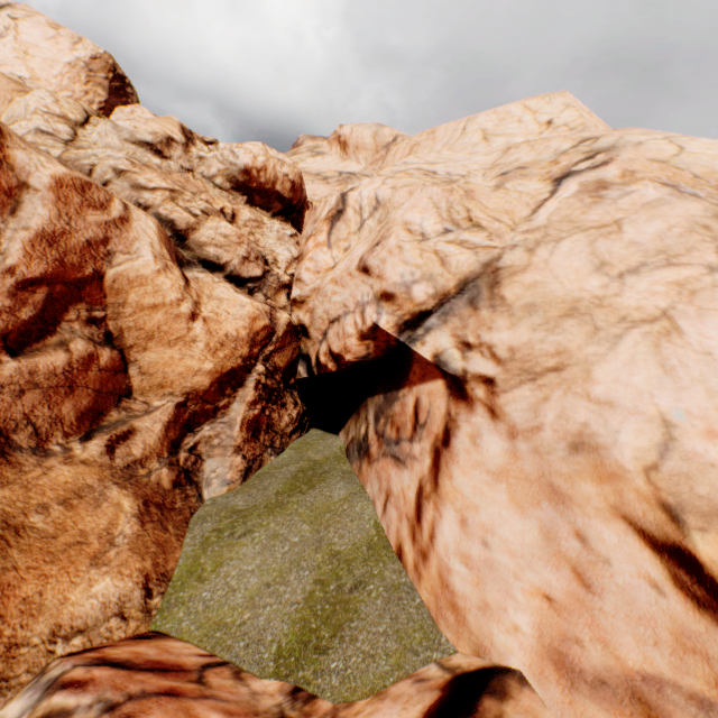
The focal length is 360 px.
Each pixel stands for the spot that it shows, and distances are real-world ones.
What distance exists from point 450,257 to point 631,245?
3066 mm

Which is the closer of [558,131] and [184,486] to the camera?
[184,486]

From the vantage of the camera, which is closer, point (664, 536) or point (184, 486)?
point (664, 536)

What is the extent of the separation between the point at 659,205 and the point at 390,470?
298 inches

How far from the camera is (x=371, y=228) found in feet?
34.1

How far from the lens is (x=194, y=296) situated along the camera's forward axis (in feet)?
28.2

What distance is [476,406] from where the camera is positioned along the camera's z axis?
636cm

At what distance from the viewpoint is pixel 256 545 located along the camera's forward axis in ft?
27.2

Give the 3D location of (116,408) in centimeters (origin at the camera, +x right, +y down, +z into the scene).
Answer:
(-554, 114, 819)

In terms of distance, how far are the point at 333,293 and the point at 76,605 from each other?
8305 millimetres

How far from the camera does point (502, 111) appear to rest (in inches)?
600

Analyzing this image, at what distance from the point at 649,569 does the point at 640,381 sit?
219 cm

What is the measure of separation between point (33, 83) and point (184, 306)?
6037 cm

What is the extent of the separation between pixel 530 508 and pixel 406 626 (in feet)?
10.2

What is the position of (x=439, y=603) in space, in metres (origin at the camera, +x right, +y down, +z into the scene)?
(1.38, 4.20, 6.18)

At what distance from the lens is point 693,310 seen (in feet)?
16.5

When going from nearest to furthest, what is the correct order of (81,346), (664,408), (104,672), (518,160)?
(664,408) → (104,672) → (81,346) → (518,160)

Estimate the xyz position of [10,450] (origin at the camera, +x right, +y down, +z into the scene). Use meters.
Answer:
(-5.98, 1.57, 6.17)

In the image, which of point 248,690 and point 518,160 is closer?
point 248,690

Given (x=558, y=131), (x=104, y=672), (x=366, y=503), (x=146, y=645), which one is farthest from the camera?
(x=558, y=131)

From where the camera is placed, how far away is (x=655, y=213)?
6.46 metres

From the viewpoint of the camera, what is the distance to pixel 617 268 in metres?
5.92

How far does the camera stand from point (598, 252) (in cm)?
629
